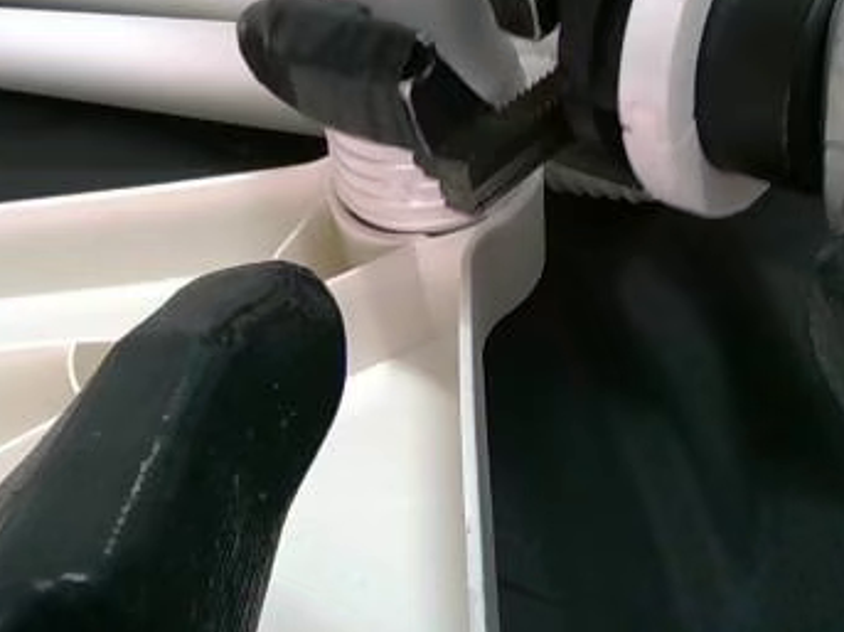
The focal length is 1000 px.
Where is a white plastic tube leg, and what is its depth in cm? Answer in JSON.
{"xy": [139, 62], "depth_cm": 29.9}
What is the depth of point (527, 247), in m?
0.240
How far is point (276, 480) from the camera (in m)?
0.084
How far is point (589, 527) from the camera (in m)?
0.203
